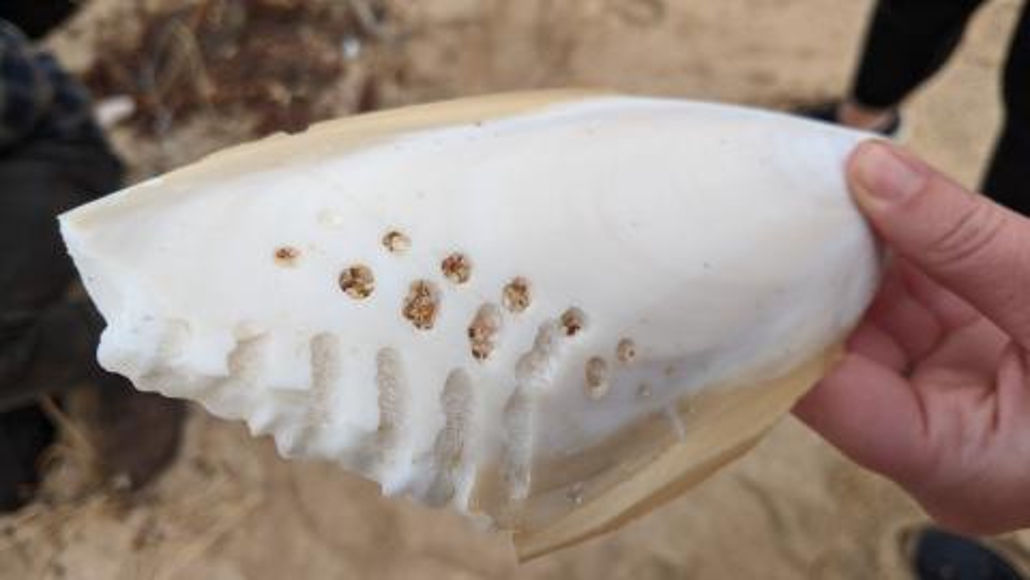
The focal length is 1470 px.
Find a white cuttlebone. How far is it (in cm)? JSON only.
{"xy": [511, 203], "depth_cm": 31.5}
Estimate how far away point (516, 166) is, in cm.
32.0
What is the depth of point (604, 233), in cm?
31.8
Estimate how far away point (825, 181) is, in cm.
34.4
